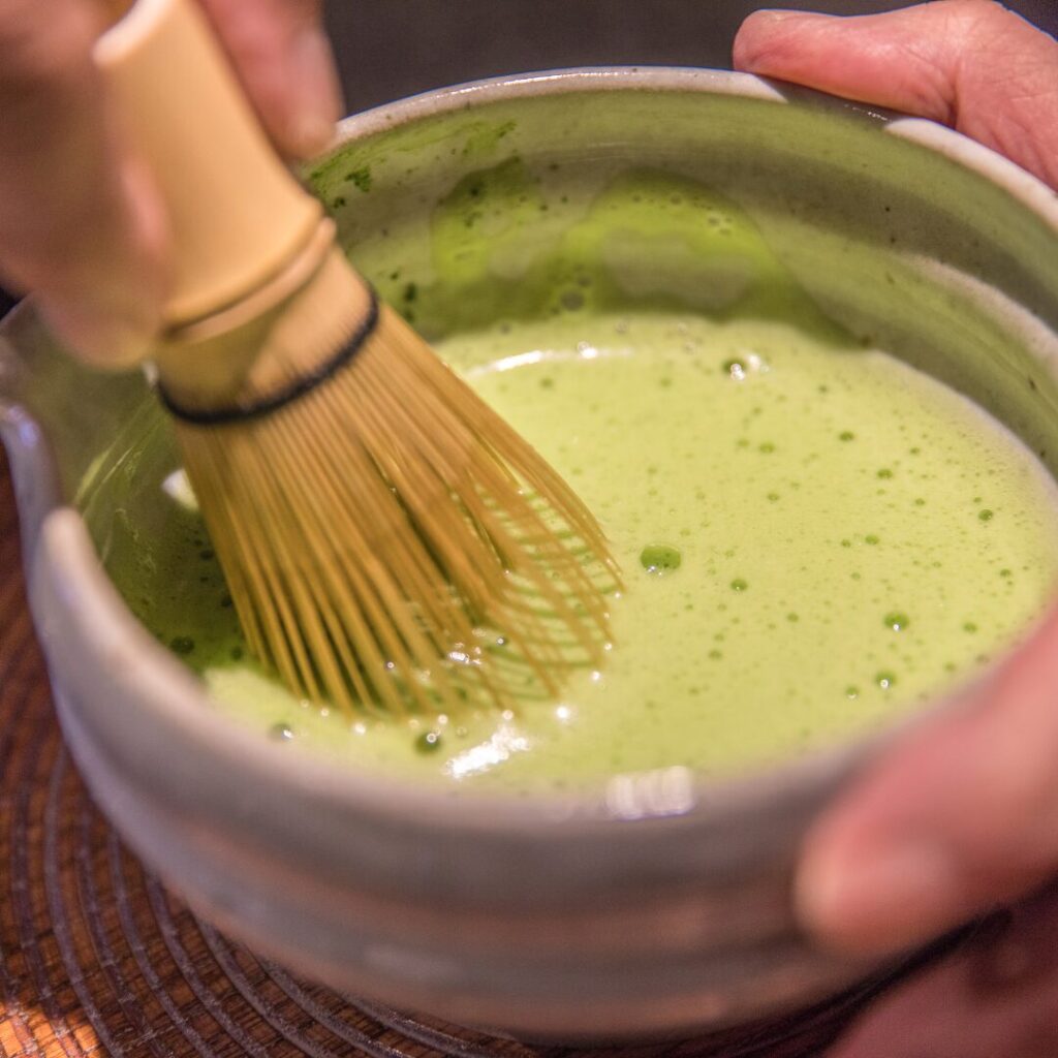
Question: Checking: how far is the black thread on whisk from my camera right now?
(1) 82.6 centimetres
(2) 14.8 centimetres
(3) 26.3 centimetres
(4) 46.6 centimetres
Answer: (3) 26.3 centimetres

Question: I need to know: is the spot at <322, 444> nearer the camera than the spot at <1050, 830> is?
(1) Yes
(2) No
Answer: (2) No

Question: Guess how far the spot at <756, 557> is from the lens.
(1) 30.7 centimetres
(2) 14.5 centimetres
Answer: (1) 30.7 centimetres

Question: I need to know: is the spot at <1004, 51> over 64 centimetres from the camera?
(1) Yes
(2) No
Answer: (2) No

